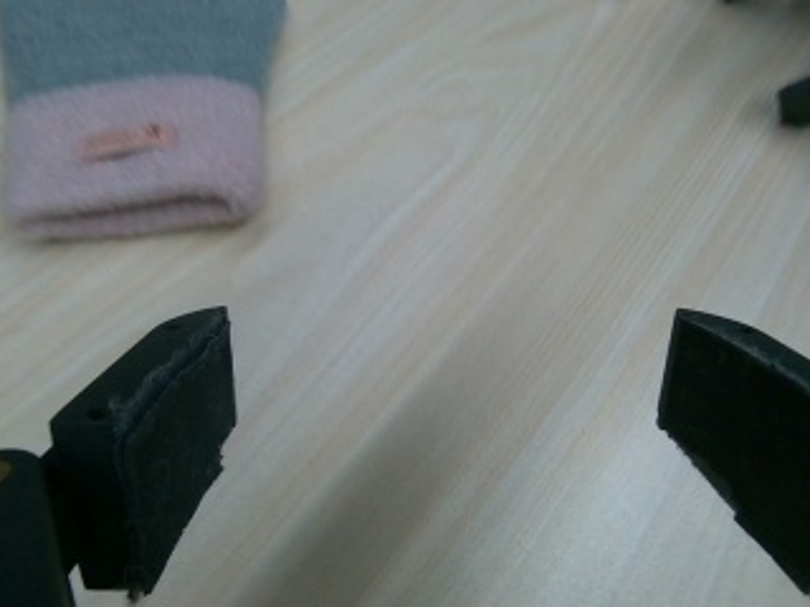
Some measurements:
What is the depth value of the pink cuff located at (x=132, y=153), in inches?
6.7 inches
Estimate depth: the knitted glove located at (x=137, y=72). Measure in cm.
19.2 centimetres
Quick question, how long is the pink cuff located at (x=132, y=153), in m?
0.077 metres
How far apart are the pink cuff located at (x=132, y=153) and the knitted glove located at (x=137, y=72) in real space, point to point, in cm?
4.2 centimetres
